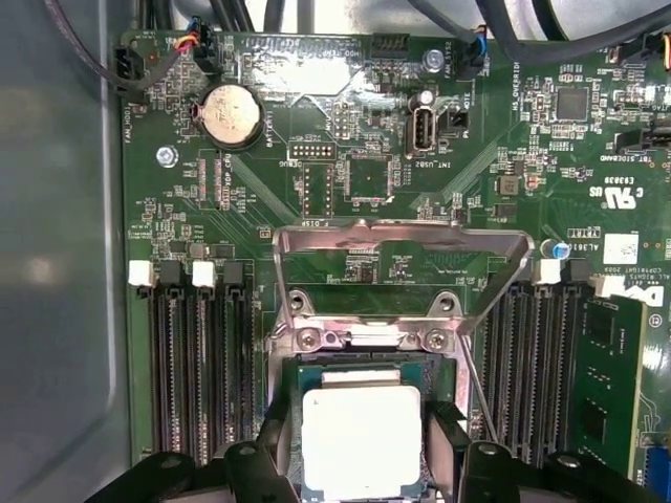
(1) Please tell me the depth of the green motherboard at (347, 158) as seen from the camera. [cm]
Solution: 15.2 centimeters
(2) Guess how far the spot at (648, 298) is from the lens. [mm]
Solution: 160 millimeters
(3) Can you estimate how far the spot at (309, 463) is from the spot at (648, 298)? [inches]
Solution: 5.7 inches
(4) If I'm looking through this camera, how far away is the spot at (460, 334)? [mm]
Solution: 155 millimeters
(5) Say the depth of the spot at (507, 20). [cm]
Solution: 11.8 centimeters
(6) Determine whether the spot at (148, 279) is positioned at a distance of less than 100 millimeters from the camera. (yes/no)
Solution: No
